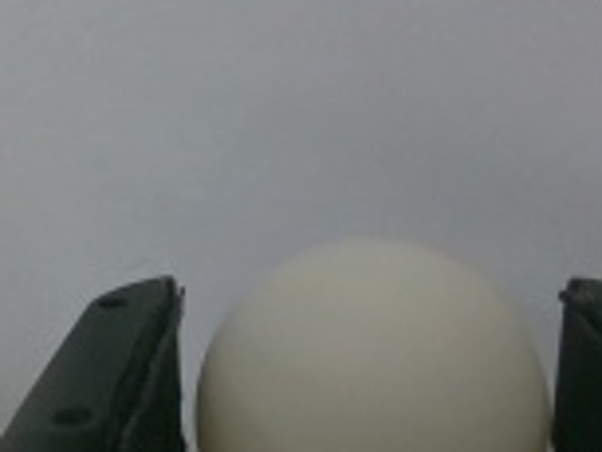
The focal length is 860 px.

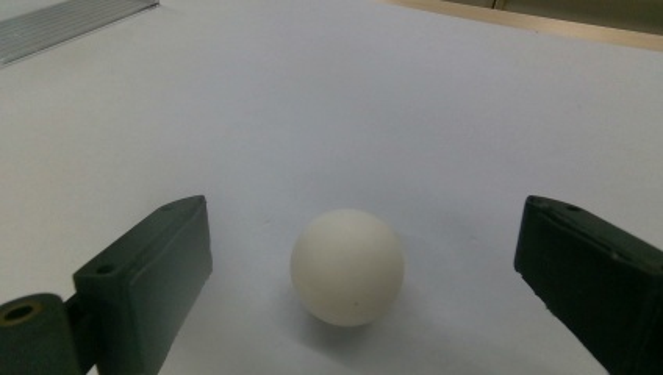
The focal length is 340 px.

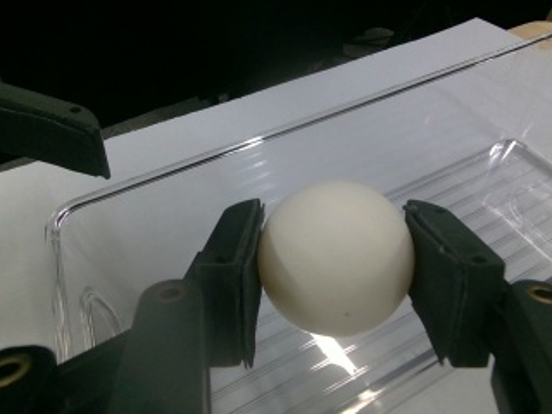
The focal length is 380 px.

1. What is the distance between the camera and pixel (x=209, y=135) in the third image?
28.0 cm
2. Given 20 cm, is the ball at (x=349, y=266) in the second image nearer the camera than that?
yes
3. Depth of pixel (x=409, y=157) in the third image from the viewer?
24.0 cm
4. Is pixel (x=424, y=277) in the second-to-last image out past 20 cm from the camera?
no
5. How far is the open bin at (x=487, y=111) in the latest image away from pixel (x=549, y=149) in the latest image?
5.4 cm
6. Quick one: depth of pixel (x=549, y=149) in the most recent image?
22.2 cm
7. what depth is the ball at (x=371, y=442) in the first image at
7.5 cm
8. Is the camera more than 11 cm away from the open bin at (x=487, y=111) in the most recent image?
yes
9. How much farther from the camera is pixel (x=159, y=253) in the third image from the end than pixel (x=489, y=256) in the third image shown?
7.0 cm
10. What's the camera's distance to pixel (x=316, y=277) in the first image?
8.7 cm
